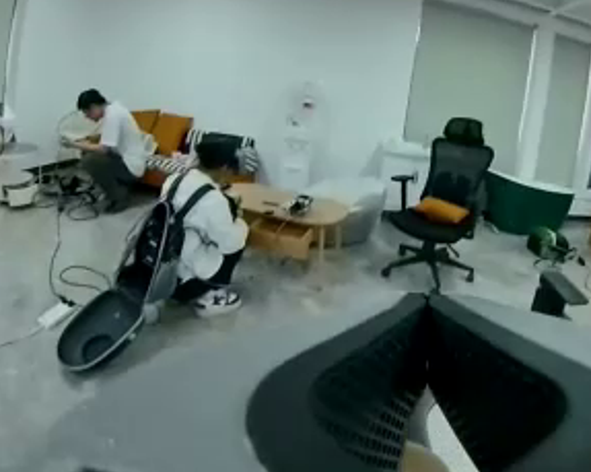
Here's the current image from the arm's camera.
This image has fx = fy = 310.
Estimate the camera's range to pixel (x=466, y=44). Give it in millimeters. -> Pixel (x=466, y=44) sits about 2700 millimeters away.
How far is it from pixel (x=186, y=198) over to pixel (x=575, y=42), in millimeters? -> Estimated: 4591 millimeters.
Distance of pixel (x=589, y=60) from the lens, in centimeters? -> About 234 centimeters.
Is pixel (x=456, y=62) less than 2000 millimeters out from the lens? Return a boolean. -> False
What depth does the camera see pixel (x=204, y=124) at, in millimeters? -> Looks like 3453 millimeters.
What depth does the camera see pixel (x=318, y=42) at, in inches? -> Somewhere near 115 inches.
